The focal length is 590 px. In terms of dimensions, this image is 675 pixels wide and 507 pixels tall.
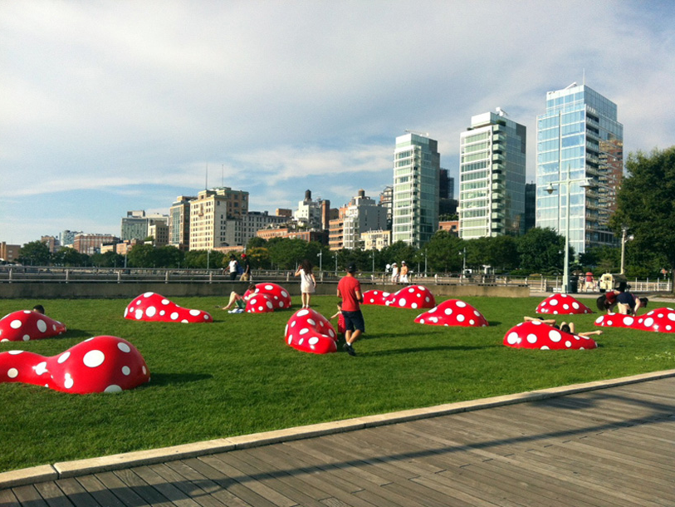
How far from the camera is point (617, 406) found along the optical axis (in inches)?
324

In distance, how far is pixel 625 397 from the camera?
8.85 m

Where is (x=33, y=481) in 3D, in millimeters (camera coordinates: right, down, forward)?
(-2543, 1908, 4904)

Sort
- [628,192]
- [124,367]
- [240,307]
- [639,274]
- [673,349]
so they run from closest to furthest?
1. [124,367]
2. [673,349]
3. [240,307]
4. [628,192]
5. [639,274]

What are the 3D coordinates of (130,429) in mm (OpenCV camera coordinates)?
(-2276, 1934, 6451)

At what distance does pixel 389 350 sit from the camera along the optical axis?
13.2 metres

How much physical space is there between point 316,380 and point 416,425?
2.89 meters

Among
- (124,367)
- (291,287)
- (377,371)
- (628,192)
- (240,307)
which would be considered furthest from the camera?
(628,192)

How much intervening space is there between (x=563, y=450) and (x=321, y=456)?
2574 millimetres

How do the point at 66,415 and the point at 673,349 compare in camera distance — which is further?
the point at 673,349

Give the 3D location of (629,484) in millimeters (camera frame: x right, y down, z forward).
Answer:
(2607, 2056, 5232)

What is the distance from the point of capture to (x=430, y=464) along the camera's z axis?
5633 mm

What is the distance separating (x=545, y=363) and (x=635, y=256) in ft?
126

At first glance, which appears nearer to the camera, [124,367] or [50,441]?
[50,441]

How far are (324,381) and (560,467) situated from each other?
452 centimetres

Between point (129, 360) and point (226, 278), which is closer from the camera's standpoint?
point (129, 360)

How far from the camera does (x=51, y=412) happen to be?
7024 millimetres

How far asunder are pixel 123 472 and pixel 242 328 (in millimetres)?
11114

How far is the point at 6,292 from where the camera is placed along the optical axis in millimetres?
25535

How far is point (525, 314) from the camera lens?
25.0 m

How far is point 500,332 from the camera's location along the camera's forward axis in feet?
57.6

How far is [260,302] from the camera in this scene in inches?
843

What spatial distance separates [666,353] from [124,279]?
83.5 ft
